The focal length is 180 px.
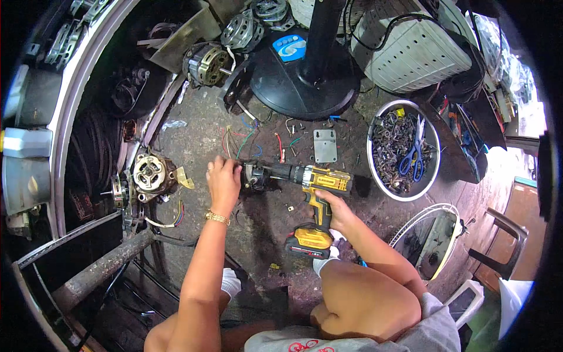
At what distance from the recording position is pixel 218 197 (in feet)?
1.31

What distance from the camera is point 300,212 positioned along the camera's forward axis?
1.802ft

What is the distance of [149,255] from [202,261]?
0.61 m

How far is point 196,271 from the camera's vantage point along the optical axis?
289 millimetres

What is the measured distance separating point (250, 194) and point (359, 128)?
15.51 inches

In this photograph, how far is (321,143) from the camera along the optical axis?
20.10 inches

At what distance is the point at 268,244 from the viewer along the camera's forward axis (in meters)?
0.58

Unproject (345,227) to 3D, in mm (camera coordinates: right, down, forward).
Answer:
(159, 114, 375)

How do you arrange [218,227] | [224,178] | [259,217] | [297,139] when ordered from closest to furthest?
[218,227] < [224,178] < [297,139] < [259,217]

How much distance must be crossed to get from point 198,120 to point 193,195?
9.97 inches

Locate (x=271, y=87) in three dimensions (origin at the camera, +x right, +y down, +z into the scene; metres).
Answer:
(-0.009, -0.242, 0.449)

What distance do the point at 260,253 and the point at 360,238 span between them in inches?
14.23

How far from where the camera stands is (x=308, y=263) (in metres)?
0.59

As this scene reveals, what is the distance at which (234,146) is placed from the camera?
0.55 meters

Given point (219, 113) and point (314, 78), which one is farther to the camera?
point (219, 113)

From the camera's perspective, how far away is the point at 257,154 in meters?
0.52

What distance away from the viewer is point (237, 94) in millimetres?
510

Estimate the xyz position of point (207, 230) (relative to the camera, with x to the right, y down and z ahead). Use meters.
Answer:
(-0.141, 0.114, 0.352)

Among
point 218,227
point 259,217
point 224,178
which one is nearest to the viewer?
point 218,227

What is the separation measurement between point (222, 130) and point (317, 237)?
415 millimetres

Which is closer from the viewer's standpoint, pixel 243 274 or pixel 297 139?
pixel 297 139

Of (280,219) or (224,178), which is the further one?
(280,219)

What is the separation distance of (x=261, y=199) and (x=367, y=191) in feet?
1.14
